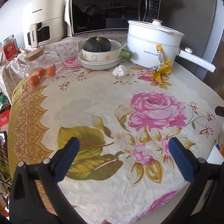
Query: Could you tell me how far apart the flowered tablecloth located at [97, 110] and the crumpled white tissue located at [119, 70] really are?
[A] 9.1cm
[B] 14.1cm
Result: B
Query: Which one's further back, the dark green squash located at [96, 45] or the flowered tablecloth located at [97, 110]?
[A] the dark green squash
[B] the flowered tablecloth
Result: A
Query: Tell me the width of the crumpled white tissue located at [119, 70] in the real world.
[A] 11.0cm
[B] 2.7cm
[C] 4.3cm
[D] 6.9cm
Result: C
